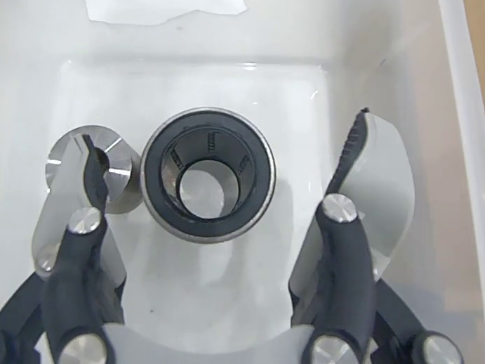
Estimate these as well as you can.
Side to side, the width of the stubby cylindrical bearing at 208,166 is about 5.1 centimetres.
